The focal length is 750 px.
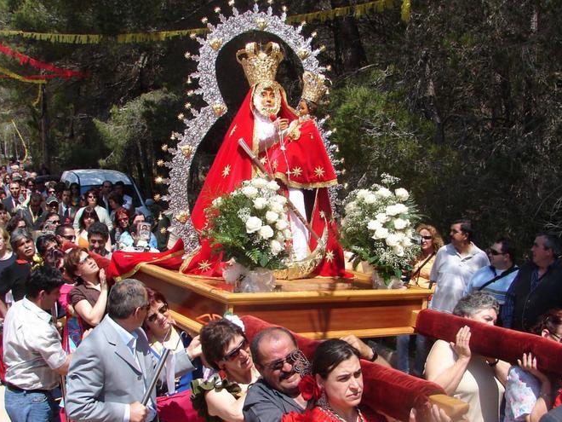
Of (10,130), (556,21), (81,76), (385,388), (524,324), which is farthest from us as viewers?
(10,130)

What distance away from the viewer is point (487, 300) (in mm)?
4122

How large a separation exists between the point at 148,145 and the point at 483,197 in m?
14.9

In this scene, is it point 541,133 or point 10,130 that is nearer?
point 541,133

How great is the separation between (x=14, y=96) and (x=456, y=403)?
37280mm

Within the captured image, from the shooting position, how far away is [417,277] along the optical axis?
7384 mm

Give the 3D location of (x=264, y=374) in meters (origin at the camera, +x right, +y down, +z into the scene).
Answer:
(-0.07, 0.69, 3.16)

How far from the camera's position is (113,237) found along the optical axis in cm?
1011

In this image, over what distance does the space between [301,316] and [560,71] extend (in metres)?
4.83

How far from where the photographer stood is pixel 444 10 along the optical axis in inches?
385

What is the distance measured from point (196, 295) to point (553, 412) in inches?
145

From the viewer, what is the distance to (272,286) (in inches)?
228

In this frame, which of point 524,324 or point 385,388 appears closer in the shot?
point 385,388

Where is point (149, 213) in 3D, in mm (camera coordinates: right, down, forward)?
(-2033, 40, 11612)

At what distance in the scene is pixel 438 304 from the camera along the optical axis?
677cm

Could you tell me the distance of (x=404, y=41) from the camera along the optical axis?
35.3 ft

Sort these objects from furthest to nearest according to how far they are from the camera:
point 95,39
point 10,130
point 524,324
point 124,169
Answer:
point 10,130, point 124,169, point 95,39, point 524,324

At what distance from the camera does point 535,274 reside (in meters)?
5.67

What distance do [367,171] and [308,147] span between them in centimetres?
284

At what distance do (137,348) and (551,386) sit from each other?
200 centimetres

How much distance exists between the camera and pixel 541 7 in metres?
8.63

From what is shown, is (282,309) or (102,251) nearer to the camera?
(282,309)

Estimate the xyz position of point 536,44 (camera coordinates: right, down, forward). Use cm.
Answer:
(285, -185, 845)
